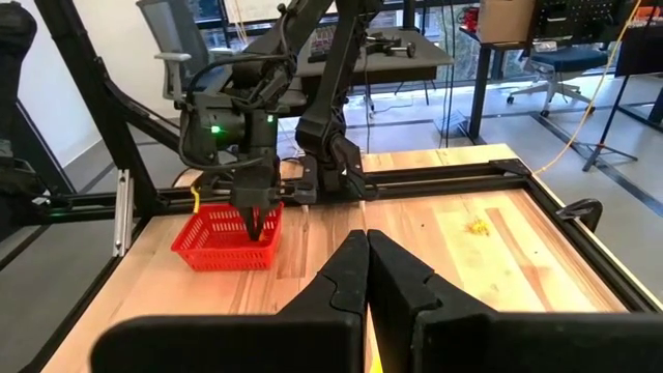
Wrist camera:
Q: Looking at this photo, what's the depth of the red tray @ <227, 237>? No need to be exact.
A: 2 feet
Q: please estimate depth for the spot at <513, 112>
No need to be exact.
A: 10 feet
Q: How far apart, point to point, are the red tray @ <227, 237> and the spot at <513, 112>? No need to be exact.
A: 10 feet
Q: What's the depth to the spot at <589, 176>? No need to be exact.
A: 7 feet
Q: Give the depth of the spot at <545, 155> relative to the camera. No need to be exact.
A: 8 feet
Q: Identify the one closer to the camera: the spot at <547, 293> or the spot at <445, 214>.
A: the spot at <547, 293>
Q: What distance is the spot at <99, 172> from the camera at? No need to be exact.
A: 9 feet
